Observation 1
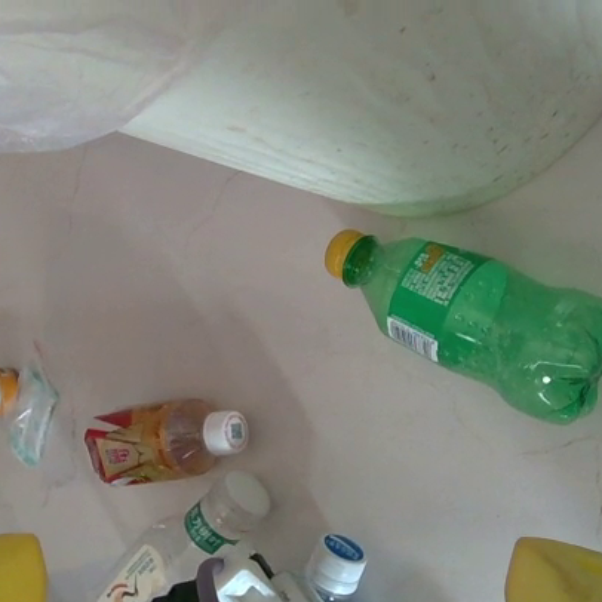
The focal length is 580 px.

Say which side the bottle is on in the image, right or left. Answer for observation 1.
Right.
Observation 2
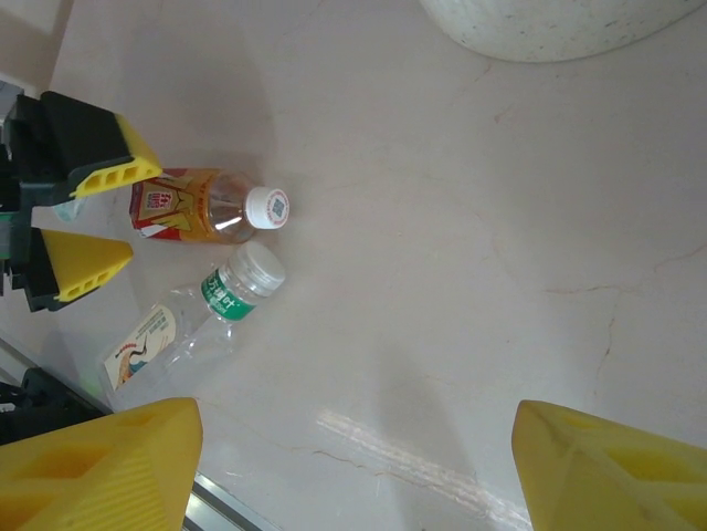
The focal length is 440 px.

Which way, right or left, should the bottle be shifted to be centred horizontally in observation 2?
Right.
